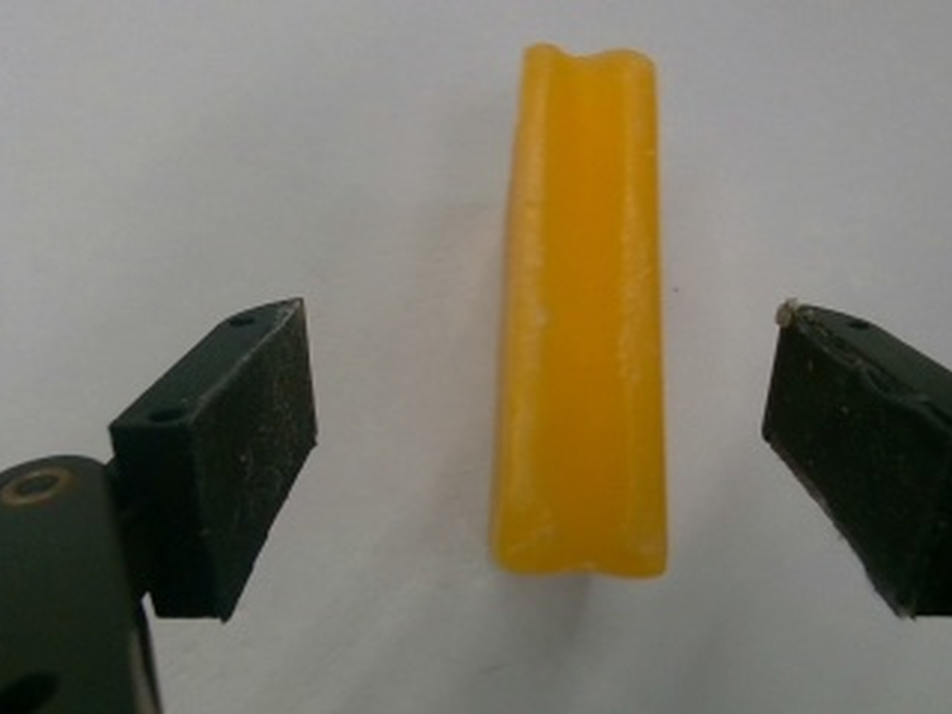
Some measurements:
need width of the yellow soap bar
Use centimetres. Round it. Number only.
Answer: 3
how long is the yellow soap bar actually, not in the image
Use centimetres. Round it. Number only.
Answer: 10
